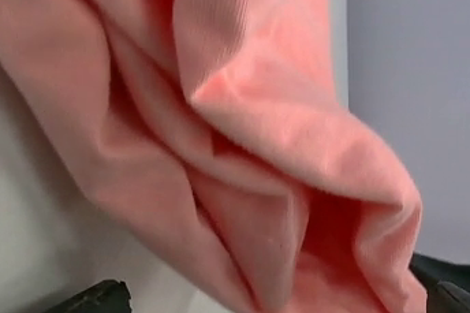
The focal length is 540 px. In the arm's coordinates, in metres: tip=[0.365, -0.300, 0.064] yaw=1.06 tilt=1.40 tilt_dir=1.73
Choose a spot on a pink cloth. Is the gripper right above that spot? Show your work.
Pink cloth: pixel (156, 23)
Spot straight below the gripper: (269, 288)
Offset right in the picture ≈ -0.041 m
Offset up in the picture ≈ 0.064 m
Picture right, in the arm's axes = (cos(yaw), sin(yaw)) = (cos(1.06), sin(1.06)) = (0.489, 0.872)
Picture up, in the arm's axes = (-sin(yaw), cos(yaw)) = (-0.872, 0.489)
Move = offset right × picture right + offset up × picture up = -0.041 × (0.489, 0.872) + 0.064 × (-0.872, 0.489) = (-0.076, -0.004) m
Goal = tip + move = (0.365, -0.300) + (-0.076, -0.004) = (0.289, -0.304) m
Length of the move = √((-0.076)² + (-0.004)²) = 0.076 m
Lined up (within 0.02 m)? 0.076 ≥ 0.02, so no
